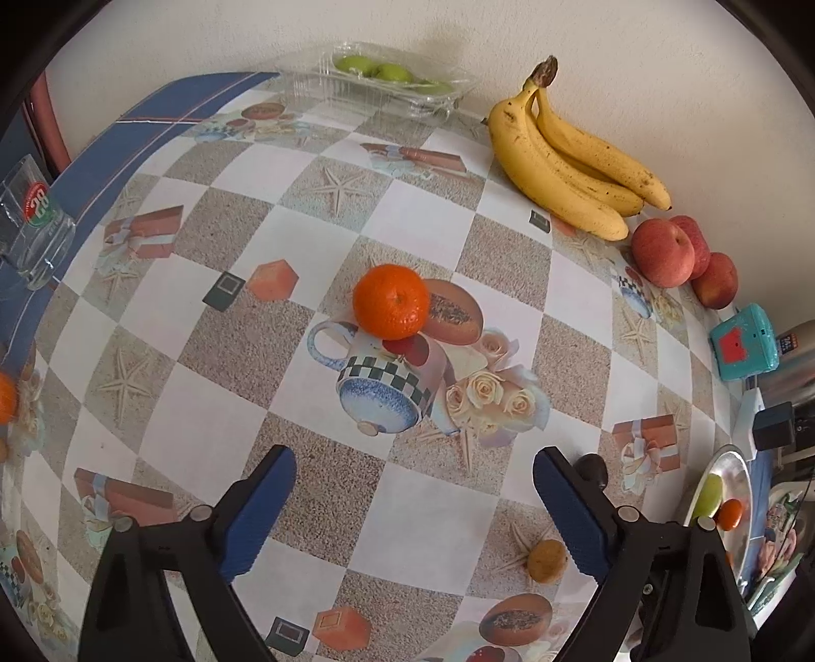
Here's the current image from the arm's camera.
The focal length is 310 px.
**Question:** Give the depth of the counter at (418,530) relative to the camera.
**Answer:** 14.1 centimeters

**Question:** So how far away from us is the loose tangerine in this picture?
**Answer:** 14.4 centimeters

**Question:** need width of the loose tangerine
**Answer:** 3.9 centimeters

